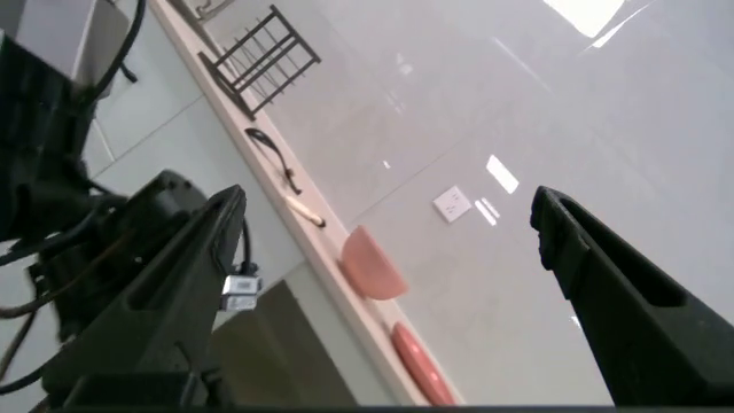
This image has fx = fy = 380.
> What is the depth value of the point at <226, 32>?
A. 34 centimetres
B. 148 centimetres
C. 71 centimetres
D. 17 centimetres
B. 148 centimetres
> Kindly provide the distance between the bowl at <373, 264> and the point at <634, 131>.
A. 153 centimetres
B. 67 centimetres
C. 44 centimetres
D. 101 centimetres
D. 101 centimetres
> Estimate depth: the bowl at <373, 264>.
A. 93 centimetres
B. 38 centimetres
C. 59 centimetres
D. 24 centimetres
C. 59 centimetres
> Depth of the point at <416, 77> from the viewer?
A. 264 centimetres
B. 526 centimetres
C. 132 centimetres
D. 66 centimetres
C. 132 centimetres
